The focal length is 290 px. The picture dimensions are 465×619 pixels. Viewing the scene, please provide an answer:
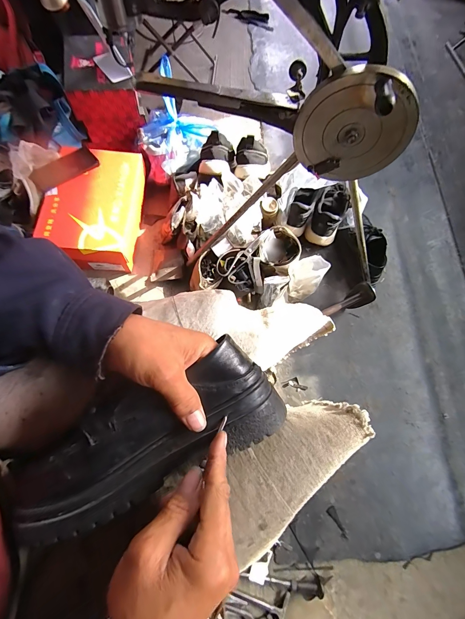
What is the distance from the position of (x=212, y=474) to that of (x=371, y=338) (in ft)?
2.19

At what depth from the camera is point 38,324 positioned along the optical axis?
22.9cm

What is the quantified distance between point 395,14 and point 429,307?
3.731ft

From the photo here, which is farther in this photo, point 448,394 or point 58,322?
point 448,394

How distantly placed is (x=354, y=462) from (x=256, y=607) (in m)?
0.35

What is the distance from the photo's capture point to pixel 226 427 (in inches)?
10.38

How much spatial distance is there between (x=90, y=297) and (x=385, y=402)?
73.1 cm

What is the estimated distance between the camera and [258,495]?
26.2 cm

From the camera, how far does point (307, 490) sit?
0.27 metres

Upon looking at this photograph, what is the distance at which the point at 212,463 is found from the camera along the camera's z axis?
0.762ft

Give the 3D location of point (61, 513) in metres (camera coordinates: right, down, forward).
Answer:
(-0.138, 0.165, 0.232)

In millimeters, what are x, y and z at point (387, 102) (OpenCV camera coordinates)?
(184, -246, 341)

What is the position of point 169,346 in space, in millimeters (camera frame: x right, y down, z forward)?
(-53, 31, 242)

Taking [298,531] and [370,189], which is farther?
[370,189]

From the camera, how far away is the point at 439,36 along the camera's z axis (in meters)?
1.06

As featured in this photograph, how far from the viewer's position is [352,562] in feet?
2.04

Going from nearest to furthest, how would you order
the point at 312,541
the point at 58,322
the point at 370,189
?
1. the point at 58,322
2. the point at 312,541
3. the point at 370,189

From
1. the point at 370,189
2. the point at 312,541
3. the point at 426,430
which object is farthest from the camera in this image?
the point at 370,189

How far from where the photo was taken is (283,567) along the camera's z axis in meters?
0.61

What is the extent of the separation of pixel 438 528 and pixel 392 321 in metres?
0.47

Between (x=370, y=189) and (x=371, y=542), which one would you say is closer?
(x=371, y=542)

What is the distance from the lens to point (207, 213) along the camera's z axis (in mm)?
724

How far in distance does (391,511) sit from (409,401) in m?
0.25
